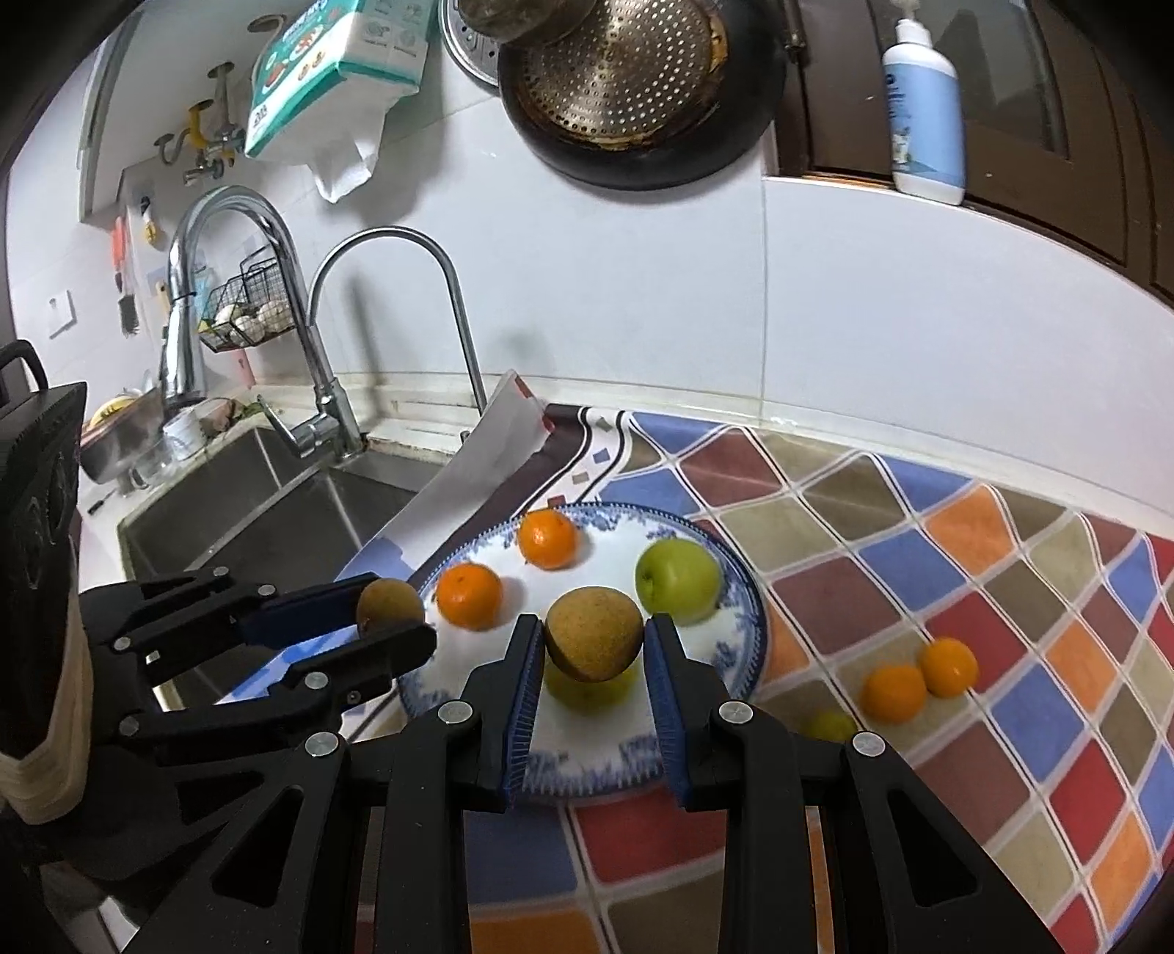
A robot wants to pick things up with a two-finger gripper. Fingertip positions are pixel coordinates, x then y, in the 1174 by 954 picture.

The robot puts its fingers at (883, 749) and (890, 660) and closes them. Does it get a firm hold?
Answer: Yes

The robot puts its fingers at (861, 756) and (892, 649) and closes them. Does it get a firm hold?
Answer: Yes

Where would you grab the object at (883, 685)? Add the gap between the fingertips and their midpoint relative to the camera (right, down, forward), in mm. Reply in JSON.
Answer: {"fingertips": [[864, 661], [913, 743]], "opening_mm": 58, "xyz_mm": [156, 104, 186]}

